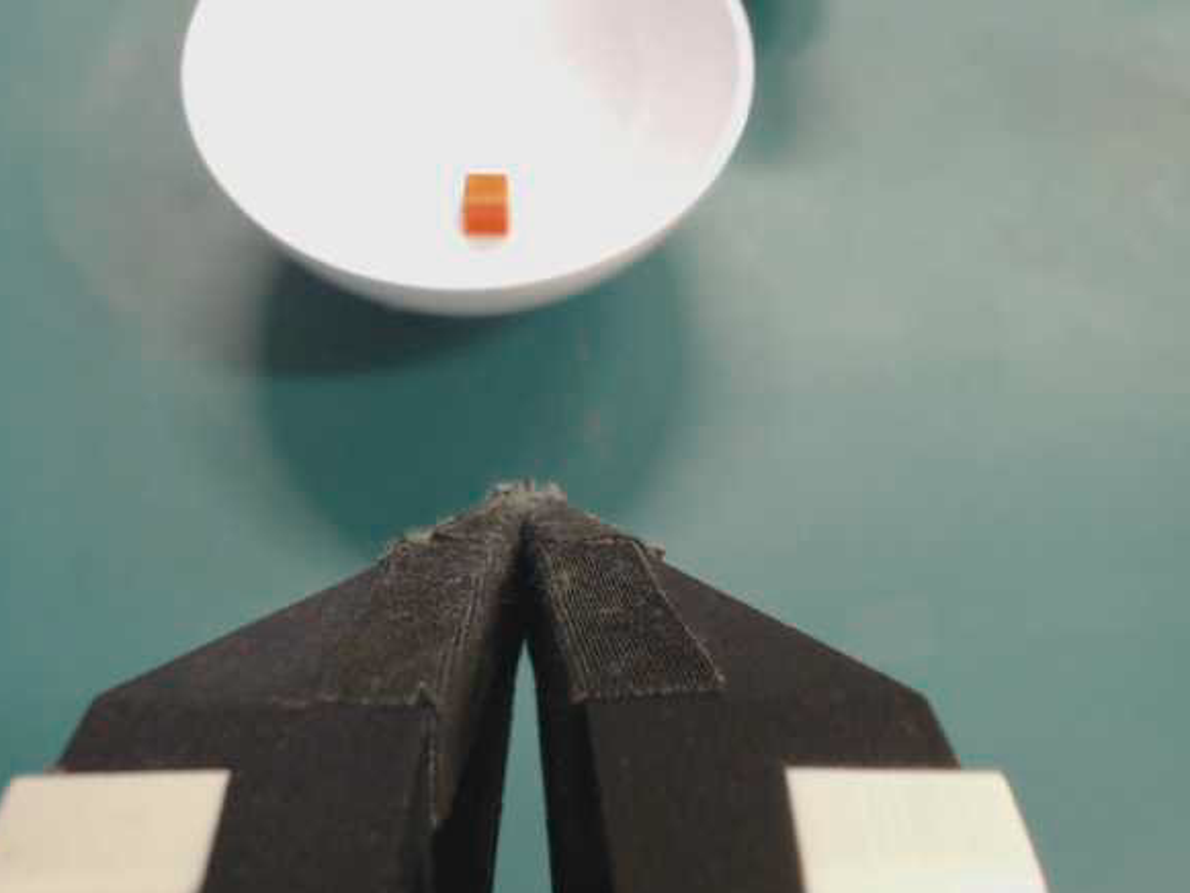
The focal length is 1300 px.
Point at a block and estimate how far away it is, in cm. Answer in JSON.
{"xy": [488, 201], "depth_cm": 38.3}
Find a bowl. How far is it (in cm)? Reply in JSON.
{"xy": [291, 185], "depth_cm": 36.7}
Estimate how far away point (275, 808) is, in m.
0.072
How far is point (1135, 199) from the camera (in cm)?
41.3
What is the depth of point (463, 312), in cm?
32.9
